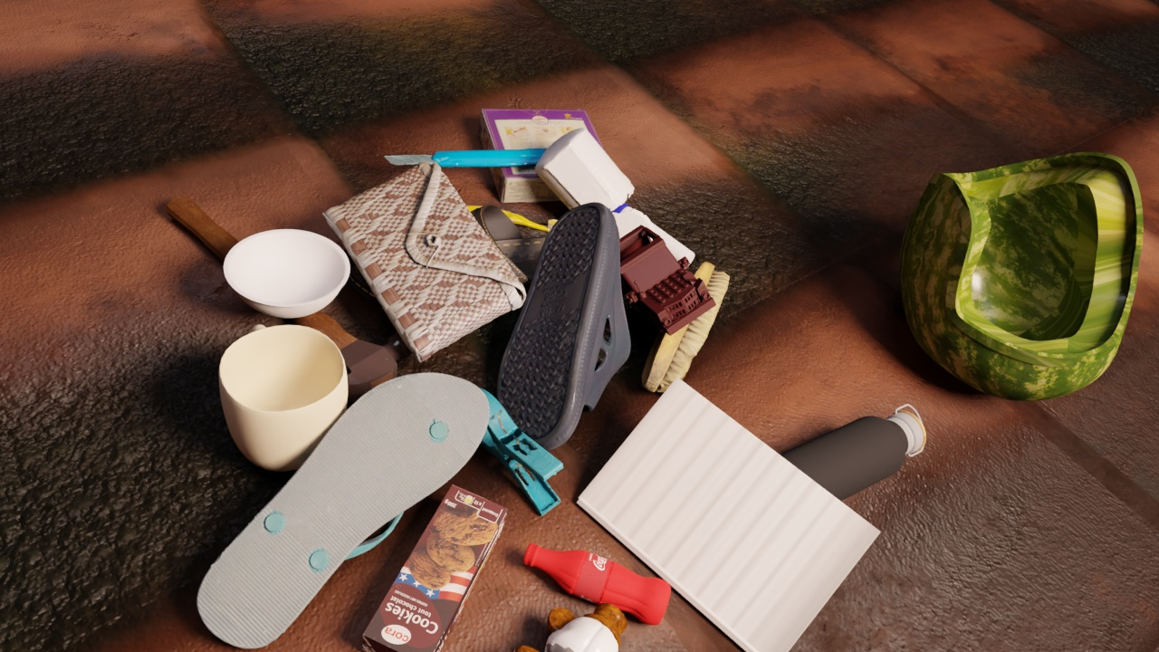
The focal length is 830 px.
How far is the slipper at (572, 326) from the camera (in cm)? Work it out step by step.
Edge pixels: (612, 212), (530, 436)
Real size across the view ≈ 23.2 cm
Apparent size = √((612 - 530)² + (436 - 212)²) = 239 px
Depth = focal length · real size / apparent size = 830 · 23.2 / 239 = 80.6 cm
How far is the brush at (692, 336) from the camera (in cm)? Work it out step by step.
Edge pixels: (721, 271), (651, 391)
Real size across the view ≈ 14.6 cm
Apparent size = √((721 - 651)² + (391 - 271)²) = 139 px
Depth = focal length · real size / apparent size = 830 · 14.6 / 139 = 87.2 cm
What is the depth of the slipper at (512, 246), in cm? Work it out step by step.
Edge pixels: (351, 270), (539, 253)
Real size across the view ≈ 19.7 cm
Apparent size = √((539 - 351)² + (270 - 253)²) = 189 px
Depth = focal length · real size / apparent size = 830 · 19.7 / 189 = 86.5 cm
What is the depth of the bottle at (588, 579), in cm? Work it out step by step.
Edge pixels: (525, 553), (667, 606)
Real size across the view ≈ 12.2 cm
Apparent size = √((667 - 525)² + (606 - 553)²) = 152 px
Depth = focal length · real size / apparent size = 830 · 12.2 / 152 = 66.6 cm
